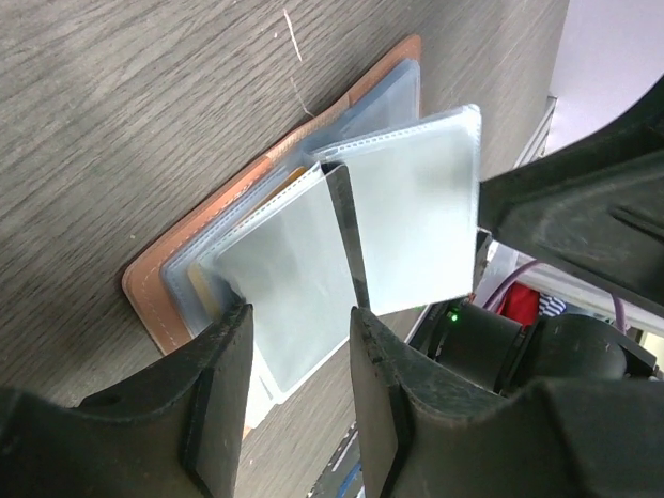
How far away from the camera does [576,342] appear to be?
0.34 metres

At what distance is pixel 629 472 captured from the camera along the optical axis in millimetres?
31

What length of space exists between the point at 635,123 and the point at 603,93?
1.210 feet

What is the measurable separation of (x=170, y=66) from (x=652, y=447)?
4.26 inches

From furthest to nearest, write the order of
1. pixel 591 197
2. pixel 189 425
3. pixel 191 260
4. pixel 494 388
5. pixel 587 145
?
pixel 494 388, pixel 587 145, pixel 591 197, pixel 191 260, pixel 189 425

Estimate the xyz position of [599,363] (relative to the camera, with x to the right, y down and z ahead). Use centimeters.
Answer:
(18.7, 8.1, 33.2)

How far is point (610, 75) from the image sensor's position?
475mm

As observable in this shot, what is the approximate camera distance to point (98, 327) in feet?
0.37

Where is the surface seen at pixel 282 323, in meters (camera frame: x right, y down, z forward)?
(-0.018, 0.028, 0.170)

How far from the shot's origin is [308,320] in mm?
180

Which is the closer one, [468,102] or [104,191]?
[104,191]

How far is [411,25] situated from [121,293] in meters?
0.16

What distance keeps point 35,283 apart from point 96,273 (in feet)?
0.05

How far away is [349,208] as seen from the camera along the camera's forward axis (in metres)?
0.17

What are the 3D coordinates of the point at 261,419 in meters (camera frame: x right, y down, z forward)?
(-0.029, 0.071, 0.189)

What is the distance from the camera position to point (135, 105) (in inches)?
3.93

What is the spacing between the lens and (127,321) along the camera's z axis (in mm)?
119

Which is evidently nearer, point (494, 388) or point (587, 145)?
point (587, 145)

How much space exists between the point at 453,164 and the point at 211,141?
7.7 centimetres

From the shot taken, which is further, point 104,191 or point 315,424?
point 315,424

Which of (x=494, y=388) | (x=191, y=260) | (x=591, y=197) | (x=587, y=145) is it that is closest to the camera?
(x=191, y=260)

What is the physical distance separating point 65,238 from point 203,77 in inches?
2.00

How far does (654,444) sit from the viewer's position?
32 millimetres
